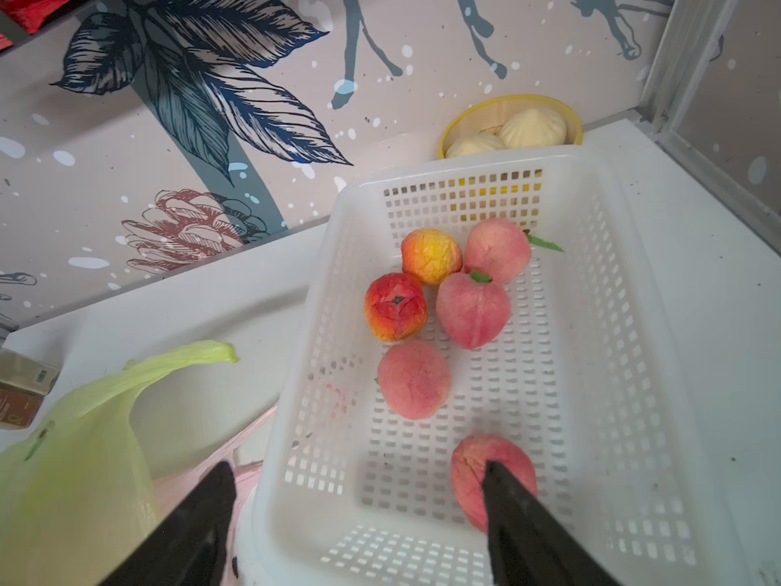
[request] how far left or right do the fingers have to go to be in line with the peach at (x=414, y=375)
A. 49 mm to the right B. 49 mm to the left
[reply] A
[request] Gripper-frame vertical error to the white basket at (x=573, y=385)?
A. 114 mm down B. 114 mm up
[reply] A
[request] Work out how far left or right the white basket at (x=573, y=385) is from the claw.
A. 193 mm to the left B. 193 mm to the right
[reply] B
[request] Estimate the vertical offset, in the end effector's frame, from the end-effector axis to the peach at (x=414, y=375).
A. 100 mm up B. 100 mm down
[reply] B
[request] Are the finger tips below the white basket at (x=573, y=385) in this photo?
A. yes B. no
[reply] A
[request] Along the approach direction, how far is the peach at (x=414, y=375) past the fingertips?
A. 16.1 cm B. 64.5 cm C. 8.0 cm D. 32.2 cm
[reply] A
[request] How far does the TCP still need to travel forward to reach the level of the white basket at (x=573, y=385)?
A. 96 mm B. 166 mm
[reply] B
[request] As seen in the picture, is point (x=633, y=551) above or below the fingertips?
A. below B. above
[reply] A
